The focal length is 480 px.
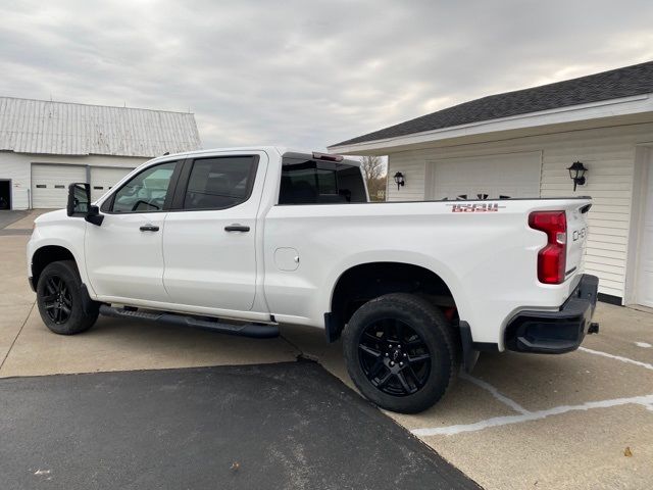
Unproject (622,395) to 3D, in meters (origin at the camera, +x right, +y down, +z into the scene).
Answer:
(2.36, 1.20, 3.86)

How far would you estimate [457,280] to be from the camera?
3145 mm

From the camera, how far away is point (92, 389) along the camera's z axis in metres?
3.91

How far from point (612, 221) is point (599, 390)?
13.9ft

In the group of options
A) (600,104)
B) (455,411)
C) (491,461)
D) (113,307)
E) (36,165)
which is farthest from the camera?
(36,165)

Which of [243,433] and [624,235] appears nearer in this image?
[243,433]

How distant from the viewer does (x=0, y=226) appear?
20406 millimetres

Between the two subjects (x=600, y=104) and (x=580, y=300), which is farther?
(x=600, y=104)

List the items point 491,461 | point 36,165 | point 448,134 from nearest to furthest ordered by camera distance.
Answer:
point 491,461
point 448,134
point 36,165

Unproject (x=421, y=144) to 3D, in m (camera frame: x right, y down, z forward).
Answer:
(1.96, -2.06, 9.92)

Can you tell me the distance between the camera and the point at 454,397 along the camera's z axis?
12.5ft

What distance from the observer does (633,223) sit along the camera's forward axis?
23.3 feet

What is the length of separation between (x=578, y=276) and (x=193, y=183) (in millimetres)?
3300

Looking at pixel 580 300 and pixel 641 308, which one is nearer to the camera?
pixel 580 300

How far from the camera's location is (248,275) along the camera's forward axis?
3.95 m

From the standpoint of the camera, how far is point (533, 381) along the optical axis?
4.15 metres

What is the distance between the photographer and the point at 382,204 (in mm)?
3406

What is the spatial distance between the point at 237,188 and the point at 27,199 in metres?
29.4

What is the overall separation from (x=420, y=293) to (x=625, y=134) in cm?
532

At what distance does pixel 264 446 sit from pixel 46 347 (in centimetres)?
310

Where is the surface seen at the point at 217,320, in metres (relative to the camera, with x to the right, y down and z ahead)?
(-0.99, 0.68, 4.40)

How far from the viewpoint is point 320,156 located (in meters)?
4.61

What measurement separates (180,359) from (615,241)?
6438 millimetres
